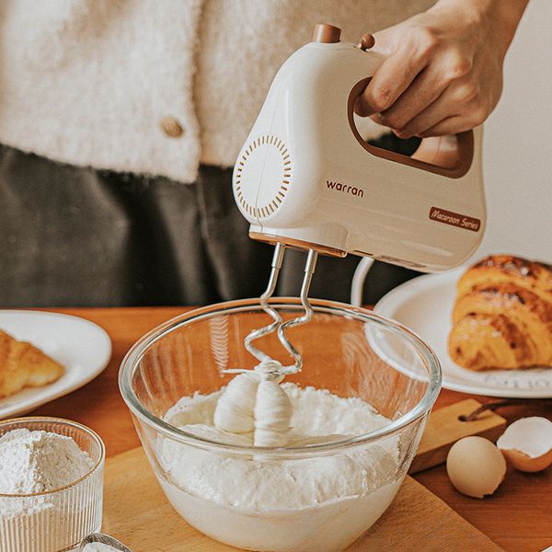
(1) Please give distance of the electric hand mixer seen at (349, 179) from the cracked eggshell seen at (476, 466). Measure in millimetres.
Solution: 215 millimetres
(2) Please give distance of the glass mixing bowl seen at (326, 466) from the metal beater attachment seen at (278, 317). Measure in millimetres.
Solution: 145 millimetres
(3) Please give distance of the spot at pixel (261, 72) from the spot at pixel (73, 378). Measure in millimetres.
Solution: 319 millimetres
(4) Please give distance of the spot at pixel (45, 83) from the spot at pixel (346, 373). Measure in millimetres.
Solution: 420 millimetres
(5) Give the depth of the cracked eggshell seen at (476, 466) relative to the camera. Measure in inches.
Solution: 32.4 inches
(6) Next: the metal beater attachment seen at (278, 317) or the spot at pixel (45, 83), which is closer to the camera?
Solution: The metal beater attachment seen at (278, 317)
